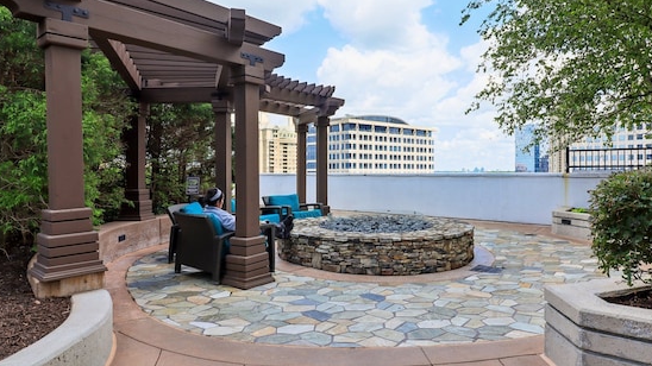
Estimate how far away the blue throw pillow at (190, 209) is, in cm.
548.4
